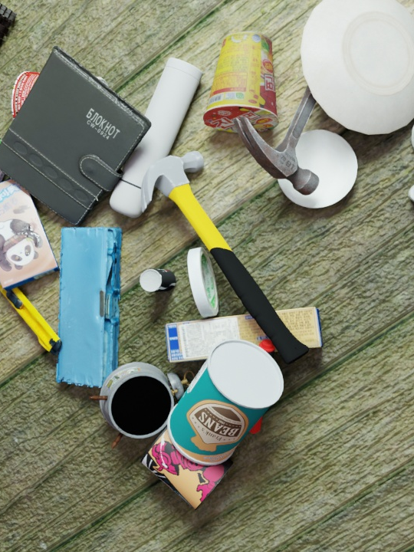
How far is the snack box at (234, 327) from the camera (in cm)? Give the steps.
Edges: (166, 342), (320, 326)
True size across the line of sight ≈ 21.0 cm
Size in pixels = √((320 - 166)² + (342 - 326)²) = 155 px
Focal length ≈ 700 px
Depth = focal length × true size / size in pixels = 700 × 21.0 / 155 = 94.8 cm
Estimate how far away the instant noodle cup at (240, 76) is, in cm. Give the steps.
Edges: (232, 33), (232, 131)
True size across the line of sight ≈ 13.0 cm
Size in pixels = 131 - 33 = 98 px
Depth = focal length × true size / size in pixels = 700 × 13.0 / 98 = 92.9 cm
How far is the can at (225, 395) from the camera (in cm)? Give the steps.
Edges: (263, 349), (185, 457)
True size across the line of sight ≈ 17.0 cm
Size in pixels = √((263 - 185)² + (457 - 349)²) = 133 px
Depth = focal length × true size / size in pixels = 700 × 17.0 / 133 = 89.5 cm
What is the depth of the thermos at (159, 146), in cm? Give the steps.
Edges: (187, 62), (122, 214)
True size across the line of sight ≈ 23.2 cm
Size in pixels = √((187 - 122)² + (214 - 62)²) = 165 px
Depth = focal length × true size / size in pixels = 700 × 23.2 / 165 = 98.4 cm
